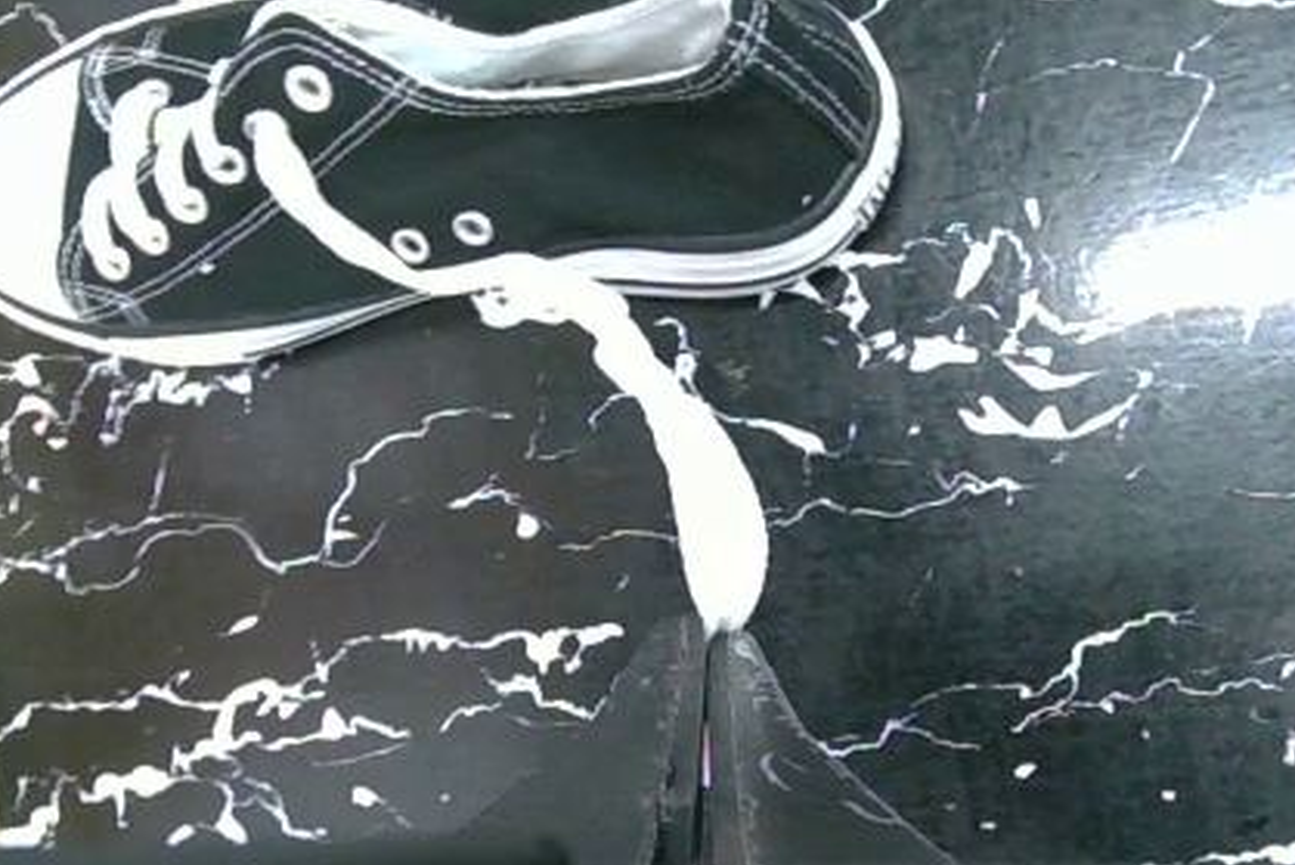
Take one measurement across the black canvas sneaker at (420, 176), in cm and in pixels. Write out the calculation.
Actual span ≈ 6.4 cm
Endpoints: (397, 1), (436, 296)
Apparent span = √((436 - 397)² + (296 - 1)²) = 298 px
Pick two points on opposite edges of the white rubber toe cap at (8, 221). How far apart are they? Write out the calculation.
Actual span ≈ 5.3 cm
Endpoints: (7, 298), (10, 90)
Apparent span = √((10 - 7)² + (298 - 90)²) = 208 px
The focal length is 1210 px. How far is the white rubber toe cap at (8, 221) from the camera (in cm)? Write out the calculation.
Distance from the camera = focal length · actual span / apparent span = 1210 · 5.3 / 208 = 30.8 cm
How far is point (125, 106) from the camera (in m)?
0.289
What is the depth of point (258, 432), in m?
0.332
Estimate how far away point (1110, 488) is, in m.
0.256
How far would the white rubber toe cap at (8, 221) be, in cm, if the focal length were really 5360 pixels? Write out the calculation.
Distance from the camera = focal length · actual span / apparent span = 5360 · 5.3 / 208 = 136.6 cm
